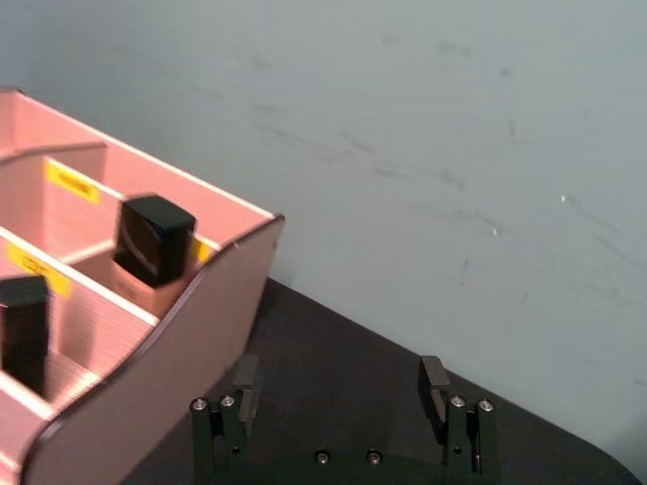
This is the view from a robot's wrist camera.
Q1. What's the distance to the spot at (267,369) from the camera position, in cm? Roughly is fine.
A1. 34 cm

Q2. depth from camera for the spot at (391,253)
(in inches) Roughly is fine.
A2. 16 in

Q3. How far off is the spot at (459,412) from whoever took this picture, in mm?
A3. 133 mm

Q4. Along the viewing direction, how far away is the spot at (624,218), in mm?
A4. 330 mm

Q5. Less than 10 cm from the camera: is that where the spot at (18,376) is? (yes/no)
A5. no

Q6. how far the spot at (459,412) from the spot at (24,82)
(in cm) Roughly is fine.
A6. 66 cm

